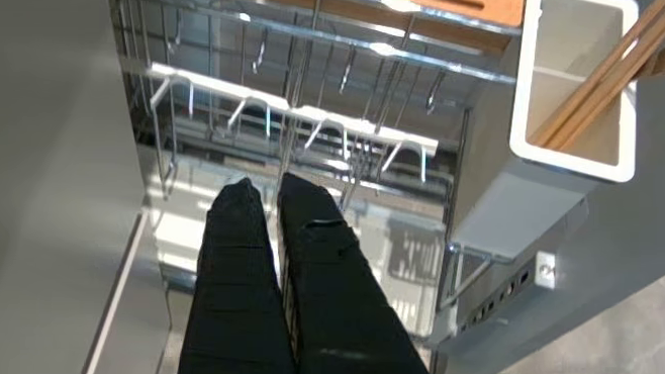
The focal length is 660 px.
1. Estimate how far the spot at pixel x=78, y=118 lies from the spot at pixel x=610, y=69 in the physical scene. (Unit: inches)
~14in
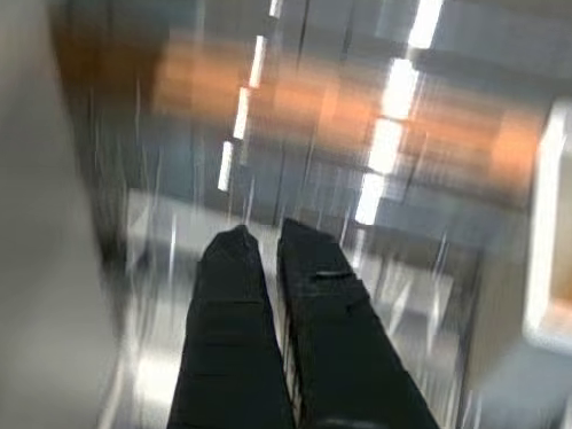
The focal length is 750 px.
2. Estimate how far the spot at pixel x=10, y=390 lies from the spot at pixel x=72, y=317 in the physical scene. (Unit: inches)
~4in
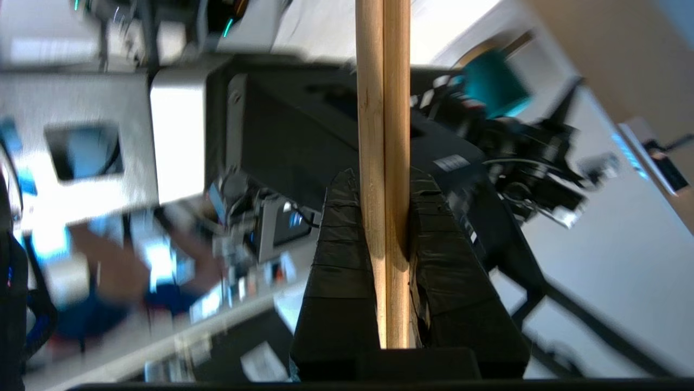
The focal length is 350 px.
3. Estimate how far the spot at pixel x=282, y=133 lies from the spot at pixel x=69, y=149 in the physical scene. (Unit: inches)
~8in
